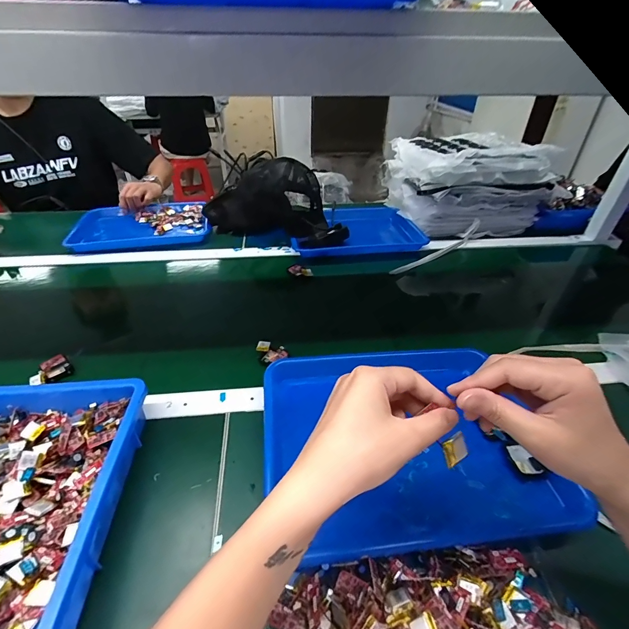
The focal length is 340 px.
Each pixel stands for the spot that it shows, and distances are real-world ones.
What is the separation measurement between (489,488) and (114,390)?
43.9cm

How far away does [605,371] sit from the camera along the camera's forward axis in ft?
1.596

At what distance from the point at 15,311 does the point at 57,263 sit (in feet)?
1.445

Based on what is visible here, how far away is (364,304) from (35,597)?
0.810m

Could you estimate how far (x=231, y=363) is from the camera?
53.0 centimetres

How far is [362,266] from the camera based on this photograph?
79.6cm

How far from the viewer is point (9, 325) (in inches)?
42.72

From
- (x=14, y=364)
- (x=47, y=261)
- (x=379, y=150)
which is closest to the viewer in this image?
(x=47, y=261)

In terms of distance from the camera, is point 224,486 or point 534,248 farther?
point 534,248

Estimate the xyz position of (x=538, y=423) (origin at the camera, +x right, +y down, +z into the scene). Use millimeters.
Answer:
(148, 72, 227)

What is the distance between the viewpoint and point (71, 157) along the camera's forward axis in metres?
0.991

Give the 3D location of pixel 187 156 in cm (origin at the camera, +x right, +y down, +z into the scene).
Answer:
(-80.4, -99.8, 217.7)

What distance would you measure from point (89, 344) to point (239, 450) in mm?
1075

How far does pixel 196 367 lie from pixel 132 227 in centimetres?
56.2

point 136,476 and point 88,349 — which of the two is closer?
point 136,476

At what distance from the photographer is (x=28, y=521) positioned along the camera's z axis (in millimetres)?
323

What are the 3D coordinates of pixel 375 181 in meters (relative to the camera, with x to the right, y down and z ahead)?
(0.379, -0.828, 2.139)

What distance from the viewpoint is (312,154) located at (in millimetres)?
2270

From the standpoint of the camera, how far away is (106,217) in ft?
3.034

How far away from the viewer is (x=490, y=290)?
86.7cm

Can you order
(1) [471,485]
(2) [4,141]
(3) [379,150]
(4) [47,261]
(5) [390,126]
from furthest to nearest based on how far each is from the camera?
(5) [390,126]
(3) [379,150]
(2) [4,141]
(4) [47,261]
(1) [471,485]

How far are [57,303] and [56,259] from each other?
462mm
